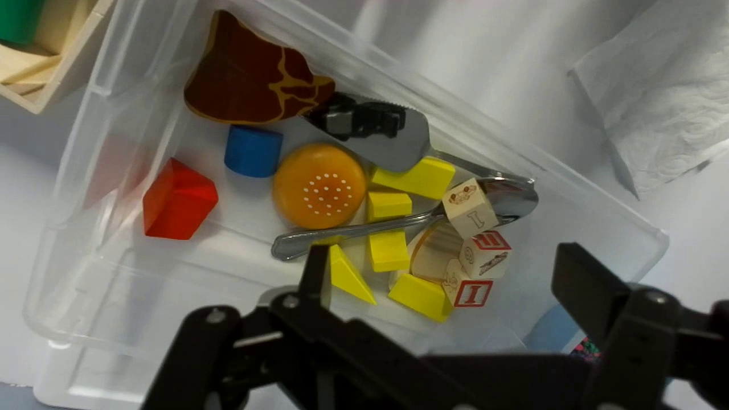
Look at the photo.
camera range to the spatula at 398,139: 302 mm
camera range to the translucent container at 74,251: 311 mm
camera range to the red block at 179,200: 272 mm
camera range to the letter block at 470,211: 321 mm
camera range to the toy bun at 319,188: 306 mm
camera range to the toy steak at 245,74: 260 mm
